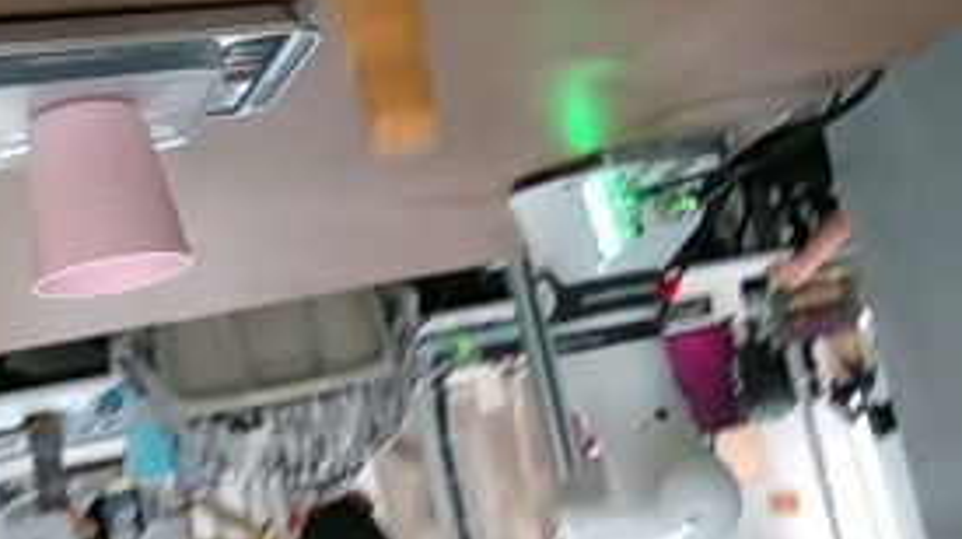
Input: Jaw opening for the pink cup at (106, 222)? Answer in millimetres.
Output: 64 millimetres
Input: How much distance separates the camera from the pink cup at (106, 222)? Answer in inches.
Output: 25.1 inches
